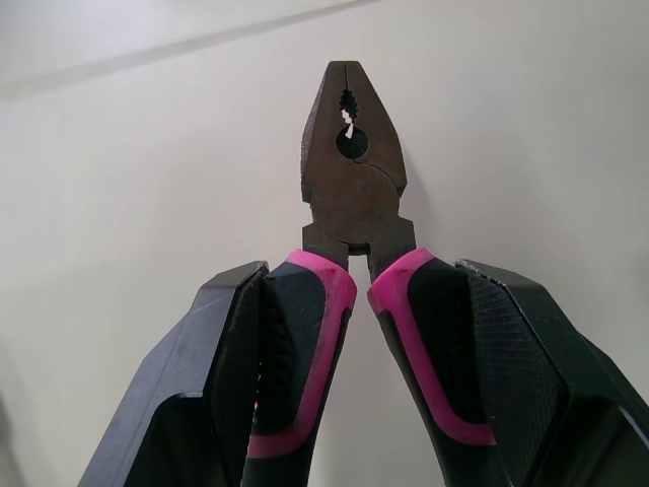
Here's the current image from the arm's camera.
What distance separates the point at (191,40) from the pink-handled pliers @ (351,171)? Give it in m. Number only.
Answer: 0.171
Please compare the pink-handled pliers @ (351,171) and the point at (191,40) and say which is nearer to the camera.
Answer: pink-handled pliers @ (351,171)
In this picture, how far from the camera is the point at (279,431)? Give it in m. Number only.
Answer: 0.071
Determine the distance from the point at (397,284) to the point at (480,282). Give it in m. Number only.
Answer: 0.016
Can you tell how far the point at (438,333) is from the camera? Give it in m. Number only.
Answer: 0.078
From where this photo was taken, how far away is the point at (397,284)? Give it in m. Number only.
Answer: 0.081
